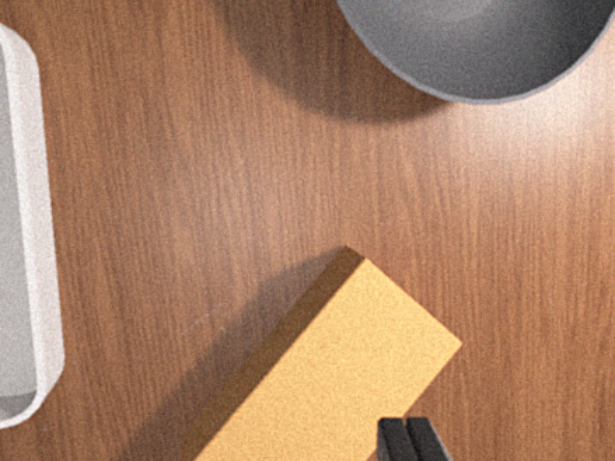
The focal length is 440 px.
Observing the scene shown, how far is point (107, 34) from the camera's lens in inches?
9.31

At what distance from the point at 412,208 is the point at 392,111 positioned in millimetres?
63

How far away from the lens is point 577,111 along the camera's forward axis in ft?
0.990

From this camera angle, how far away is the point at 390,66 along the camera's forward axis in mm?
225

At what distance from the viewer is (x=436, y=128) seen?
283 mm

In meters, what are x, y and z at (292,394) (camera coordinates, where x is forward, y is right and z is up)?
(0.248, -0.008, -0.091)

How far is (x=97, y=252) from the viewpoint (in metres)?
0.254

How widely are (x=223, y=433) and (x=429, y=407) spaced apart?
0.499 feet

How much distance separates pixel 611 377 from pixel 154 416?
34.3 cm

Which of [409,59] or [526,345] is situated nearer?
[409,59]

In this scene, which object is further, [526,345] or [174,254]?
[526,345]

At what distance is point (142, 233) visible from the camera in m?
0.257

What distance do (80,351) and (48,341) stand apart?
0.090ft

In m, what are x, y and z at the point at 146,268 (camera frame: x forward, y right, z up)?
(0.261, -0.093, -0.022)

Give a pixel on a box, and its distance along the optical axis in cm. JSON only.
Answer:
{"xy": [317, 387], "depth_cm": 25.1}

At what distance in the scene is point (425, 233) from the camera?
0.293 m

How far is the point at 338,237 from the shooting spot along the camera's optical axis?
0.923ft
